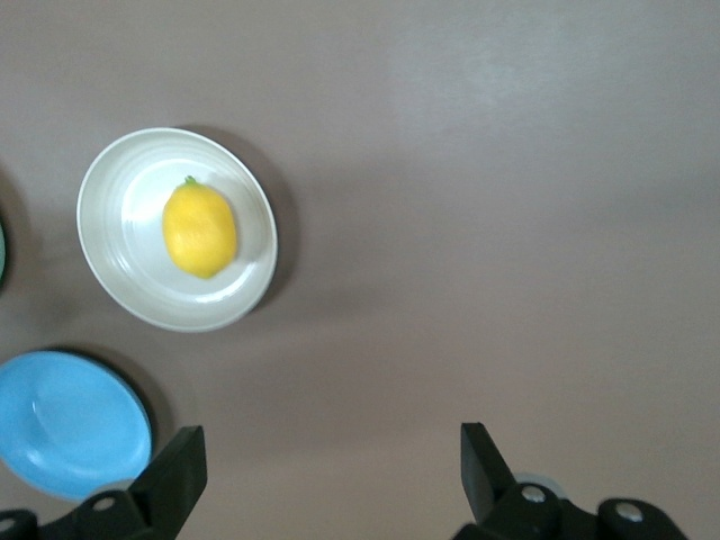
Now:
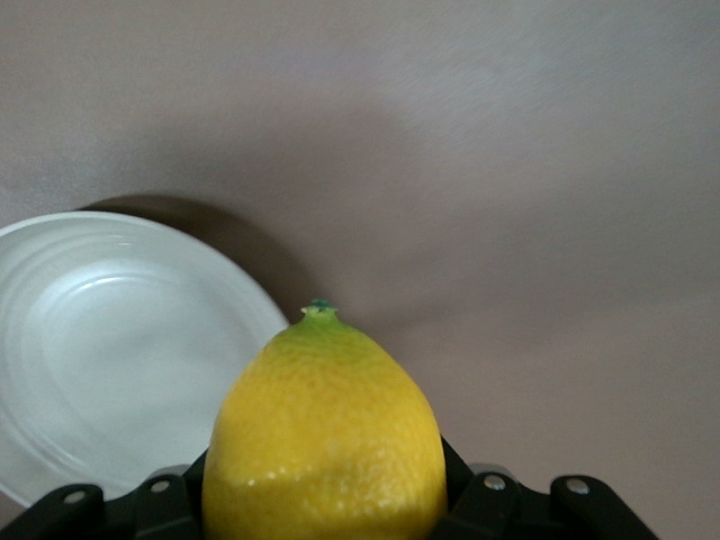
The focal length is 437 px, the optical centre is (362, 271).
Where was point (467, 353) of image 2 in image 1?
[356, 215]
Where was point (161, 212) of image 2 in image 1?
[198, 130]
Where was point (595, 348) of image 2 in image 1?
[427, 214]
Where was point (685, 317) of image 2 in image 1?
[476, 197]
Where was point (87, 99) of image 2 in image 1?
[167, 73]
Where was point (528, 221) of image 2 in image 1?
[384, 139]
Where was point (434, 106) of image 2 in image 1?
[333, 77]
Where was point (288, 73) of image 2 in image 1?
[262, 61]
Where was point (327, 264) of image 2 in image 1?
[281, 161]
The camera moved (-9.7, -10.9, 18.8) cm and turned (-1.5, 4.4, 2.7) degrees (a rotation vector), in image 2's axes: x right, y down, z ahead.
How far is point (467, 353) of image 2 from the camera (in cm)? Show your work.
Same point in image 1: (356, 215)
Lens distortion: small
Corrected for the turn = (356, 215) rotated by (1.5, -4.4, -2.7) degrees = (319, 204)
Shift in y = 204 - 353 = -149 px
Pixels from centre = 204 - 271 = -67 px
Depth = (focal length * move down - pixels from centre * move ahead) / shift = (437 * (-10.9) - (-67) * 18.8) / (-149) = (-4763.3 - (-1259.6)) / (-149) = -3503.7 / (-149) = 23.5 cm
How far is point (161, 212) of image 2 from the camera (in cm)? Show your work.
Same point in image 1: (198, 130)
Lens distortion: small
Corrected for the turn = (198, 130) rotated by (1.5, -4.4, -2.7) degrees = (150, 121)
Shift in y = 121 - 212 = -91 px
Pixels from centre = 121 - 271 = -150 px
Depth = (focal length * move down - pixels from centre * move ahead) / shift = (437 * (-10.9) - (-150) * 18.8) / (-91) = (-4763.3 - (-2820)) / (-91) = -1943.3 / (-91) = 21.4 cm
